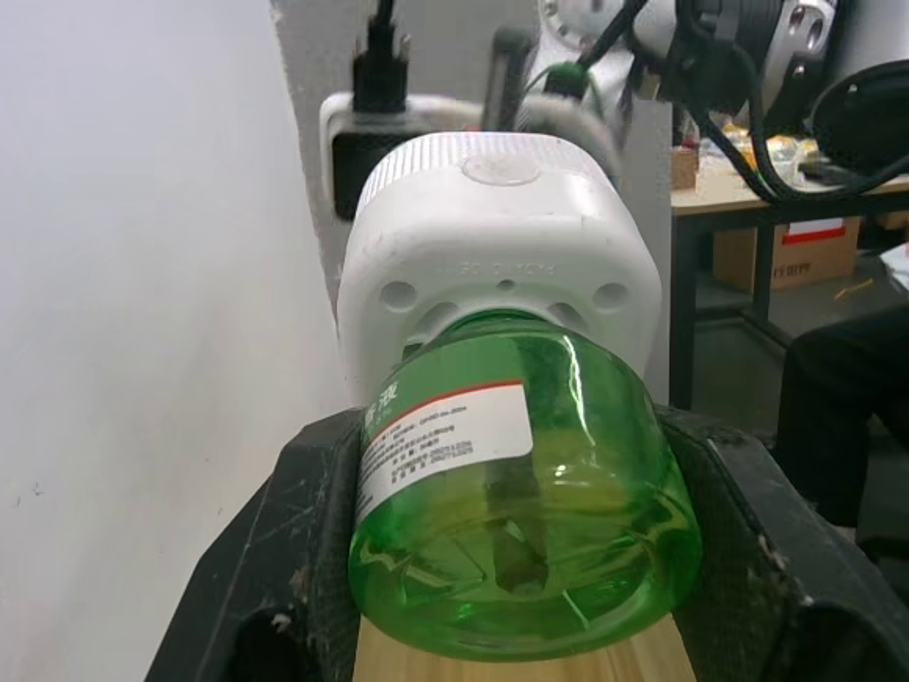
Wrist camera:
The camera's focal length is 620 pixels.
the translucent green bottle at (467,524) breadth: 1.5 inches.
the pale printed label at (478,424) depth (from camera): 2.7 inches.
